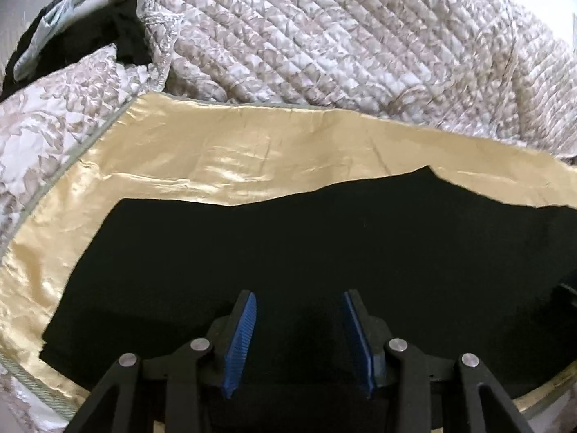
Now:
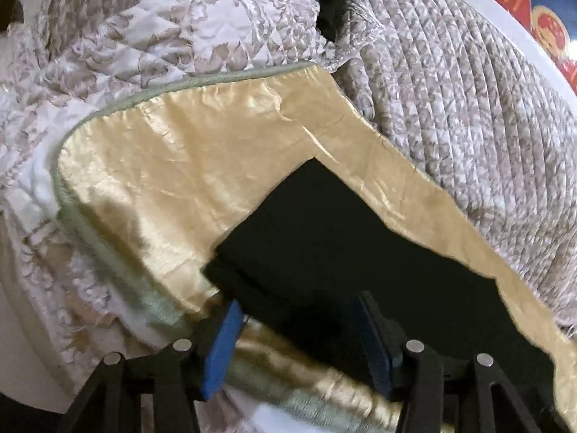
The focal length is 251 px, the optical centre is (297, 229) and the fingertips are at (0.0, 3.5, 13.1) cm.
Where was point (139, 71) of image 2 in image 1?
[0, 233]
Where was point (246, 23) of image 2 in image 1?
[35, 138]
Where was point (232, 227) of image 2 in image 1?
[54, 314]
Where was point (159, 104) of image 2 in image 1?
[10, 252]
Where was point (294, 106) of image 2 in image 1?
[115, 158]
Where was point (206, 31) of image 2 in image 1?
[10, 175]
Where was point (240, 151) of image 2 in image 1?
[61, 246]
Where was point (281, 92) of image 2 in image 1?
[98, 157]
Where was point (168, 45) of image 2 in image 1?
[0, 204]
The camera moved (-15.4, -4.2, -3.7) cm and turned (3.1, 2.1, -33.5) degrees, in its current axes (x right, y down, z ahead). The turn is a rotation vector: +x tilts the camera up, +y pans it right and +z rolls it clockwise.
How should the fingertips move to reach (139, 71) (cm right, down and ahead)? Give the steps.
Match in image 1: (0, 233)
Lens distortion: too large to triangulate
Depth by eye ~ 15.6 cm
Right of the camera ~ -14.0 cm
Down from the camera ~ -13.9 cm
From the fingertips = (right, down, depth) - fingertips = (-14.0, -13.9, 15.6) - (0.0, 3.5, 13.1) = (-14.0, -17.4, 2.5) cm
Would the fingertips close on that exact spot? no
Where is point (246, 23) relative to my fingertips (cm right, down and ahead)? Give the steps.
Match in image 1: (35, 138)
Lens distortion: too large to triangulate
Depth by eye ~ 19.3 cm
Right of the camera ~ -5.3 cm
Down from the camera ~ -21.5 cm
From the fingertips = (right, down, depth) - fingertips = (-5.3, -21.5, 19.3) - (0.0, 3.5, 13.1) = (-5.3, -25.0, 6.2) cm
Would the fingertips close on that exact spot? no
